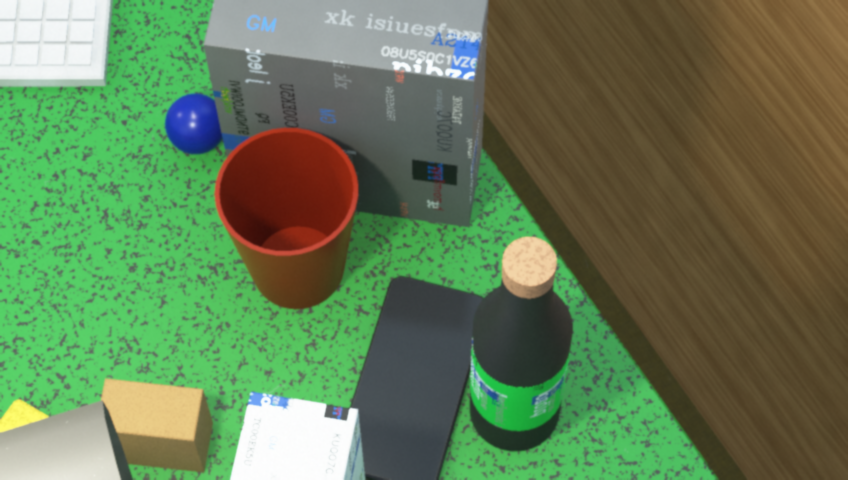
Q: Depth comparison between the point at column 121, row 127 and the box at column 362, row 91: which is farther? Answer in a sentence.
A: Of the pair the point at column 121, row 127 and the box at column 362, row 91, the one farther out is the point at column 121, row 127.
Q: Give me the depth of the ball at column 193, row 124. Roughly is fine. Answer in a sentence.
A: The ball at column 193, row 124 sits 1.3 metres from the camera.
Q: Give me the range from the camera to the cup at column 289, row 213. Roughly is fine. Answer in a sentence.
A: The estimated depth of the cup at column 289, row 213 from the camera is 1.3 metres.
